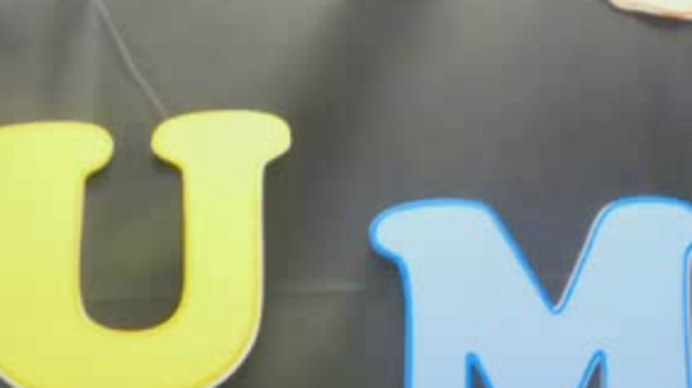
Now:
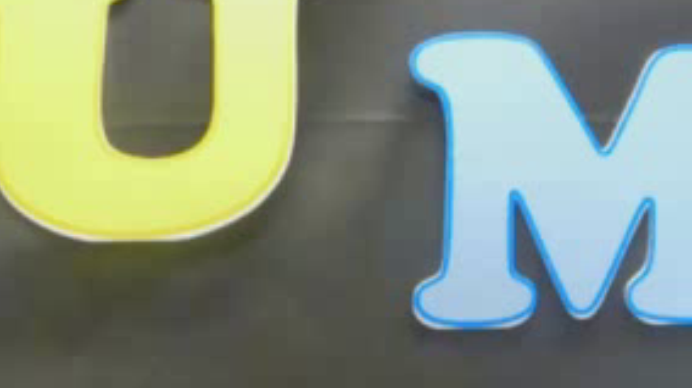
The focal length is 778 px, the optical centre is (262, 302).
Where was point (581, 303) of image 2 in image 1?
out of view
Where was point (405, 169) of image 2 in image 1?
[367, 336]
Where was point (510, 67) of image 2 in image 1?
[466, 233]
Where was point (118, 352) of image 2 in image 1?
out of view
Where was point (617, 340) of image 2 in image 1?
out of view
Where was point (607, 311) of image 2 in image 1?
out of view
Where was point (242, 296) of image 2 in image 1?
out of view
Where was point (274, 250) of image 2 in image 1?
out of view
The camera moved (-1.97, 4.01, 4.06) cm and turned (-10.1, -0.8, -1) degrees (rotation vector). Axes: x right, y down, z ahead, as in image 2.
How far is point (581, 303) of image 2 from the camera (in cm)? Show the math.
Same point in image 1: out of view, so can't triangulate
Estimated depth ≈ 67.0 cm
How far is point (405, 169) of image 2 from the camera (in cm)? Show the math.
Same point in image 1: (367, 336)
Lens distortion: too large to triangulate
Estimated depth ≈ 65.8 cm
